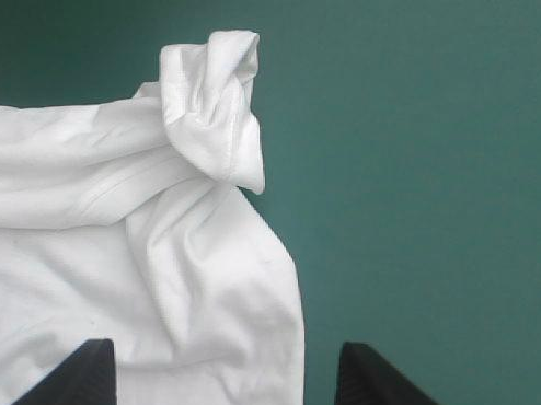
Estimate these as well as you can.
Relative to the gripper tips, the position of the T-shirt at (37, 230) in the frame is higher.
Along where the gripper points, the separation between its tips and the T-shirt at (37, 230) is 24.7 cm.
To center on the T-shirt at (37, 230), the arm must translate left.
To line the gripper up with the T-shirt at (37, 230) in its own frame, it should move 12.7 cm to the left and 5.4 cm down.
